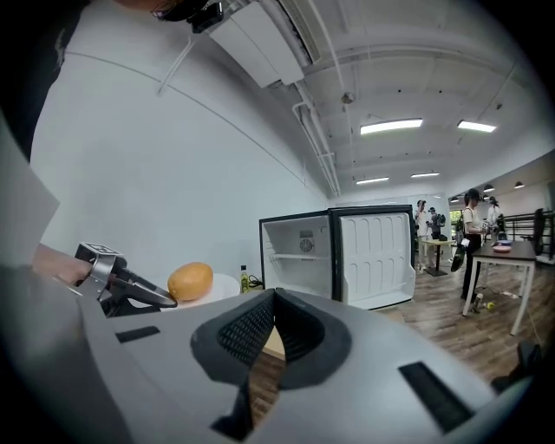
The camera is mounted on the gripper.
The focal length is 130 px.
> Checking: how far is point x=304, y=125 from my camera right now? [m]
1.580
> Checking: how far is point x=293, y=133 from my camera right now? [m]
2.134
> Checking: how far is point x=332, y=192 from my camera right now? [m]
4.195
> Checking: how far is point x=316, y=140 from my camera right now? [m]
1.969
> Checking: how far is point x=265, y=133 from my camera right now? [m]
1.359
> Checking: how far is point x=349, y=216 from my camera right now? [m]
0.462
